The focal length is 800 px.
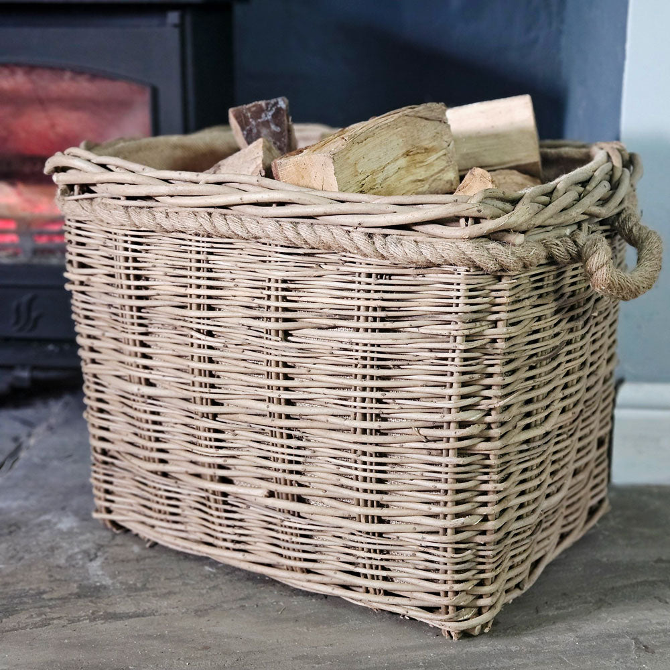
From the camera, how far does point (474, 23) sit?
163 centimetres

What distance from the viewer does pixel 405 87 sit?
5.56ft

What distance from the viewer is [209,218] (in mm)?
876

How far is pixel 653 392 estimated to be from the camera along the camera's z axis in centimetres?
125

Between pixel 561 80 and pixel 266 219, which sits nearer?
pixel 266 219

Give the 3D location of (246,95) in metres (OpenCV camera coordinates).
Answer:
(-0.19, -0.51, 1.72)

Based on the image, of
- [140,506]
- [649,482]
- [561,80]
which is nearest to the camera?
[140,506]

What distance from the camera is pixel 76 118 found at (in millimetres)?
1496

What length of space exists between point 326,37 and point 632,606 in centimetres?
125

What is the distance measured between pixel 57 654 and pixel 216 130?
0.79 metres

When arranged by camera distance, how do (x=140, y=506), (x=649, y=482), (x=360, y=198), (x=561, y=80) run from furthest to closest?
(x=561, y=80)
(x=649, y=482)
(x=140, y=506)
(x=360, y=198)

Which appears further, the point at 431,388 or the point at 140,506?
the point at 140,506

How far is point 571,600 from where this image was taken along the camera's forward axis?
3.15 feet

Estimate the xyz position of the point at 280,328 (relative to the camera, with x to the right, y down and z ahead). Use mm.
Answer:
(-59, -7, 869)

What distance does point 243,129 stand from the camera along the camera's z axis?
3.51ft

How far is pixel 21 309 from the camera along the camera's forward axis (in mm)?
1517

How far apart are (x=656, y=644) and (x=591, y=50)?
967 millimetres

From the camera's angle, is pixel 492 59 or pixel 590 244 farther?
pixel 492 59

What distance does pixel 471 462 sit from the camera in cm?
84

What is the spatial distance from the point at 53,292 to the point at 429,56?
2.94ft

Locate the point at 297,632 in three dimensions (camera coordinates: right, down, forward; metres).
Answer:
(-0.04, 0.33, 0.90)

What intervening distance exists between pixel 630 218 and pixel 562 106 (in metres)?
0.76

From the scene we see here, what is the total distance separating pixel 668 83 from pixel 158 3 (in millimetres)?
832
